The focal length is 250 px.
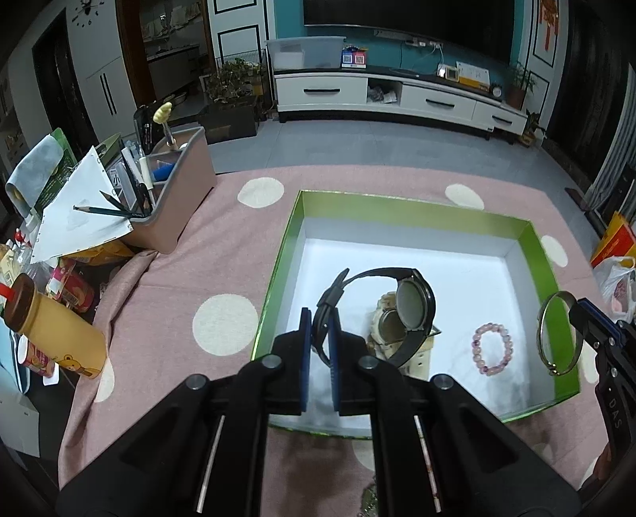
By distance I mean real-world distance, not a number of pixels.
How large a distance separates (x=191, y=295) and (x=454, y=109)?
6.292 ft

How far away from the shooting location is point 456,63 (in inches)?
49.56

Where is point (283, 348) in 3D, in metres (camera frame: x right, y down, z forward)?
(-0.013, 0.036, 0.087)

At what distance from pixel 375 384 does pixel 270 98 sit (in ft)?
6.240

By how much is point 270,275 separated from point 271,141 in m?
1.361

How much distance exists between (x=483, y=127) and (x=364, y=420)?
2.102m

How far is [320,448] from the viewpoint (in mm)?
153

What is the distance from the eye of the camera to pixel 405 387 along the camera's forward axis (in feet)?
0.202

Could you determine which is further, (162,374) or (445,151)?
(445,151)

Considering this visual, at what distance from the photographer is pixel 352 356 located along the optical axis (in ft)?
0.270

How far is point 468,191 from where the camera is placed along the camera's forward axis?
1.154ft

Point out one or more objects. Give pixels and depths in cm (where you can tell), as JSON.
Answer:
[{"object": "box", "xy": [533, 243]}, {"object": "black watch", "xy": [413, 306], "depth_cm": 12.7}, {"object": "pink cloth", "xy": [223, 247], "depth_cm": 28.9}, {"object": "bead bracelet", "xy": [493, 350]}]

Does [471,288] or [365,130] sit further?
[365,130]

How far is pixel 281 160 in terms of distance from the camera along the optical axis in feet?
4.131

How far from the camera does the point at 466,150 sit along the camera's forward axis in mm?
1374

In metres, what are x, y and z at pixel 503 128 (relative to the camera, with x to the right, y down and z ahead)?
(1.516, -1.013, 1.374)

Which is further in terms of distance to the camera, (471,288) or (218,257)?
(218,257)

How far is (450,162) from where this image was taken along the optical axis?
1.264 meters
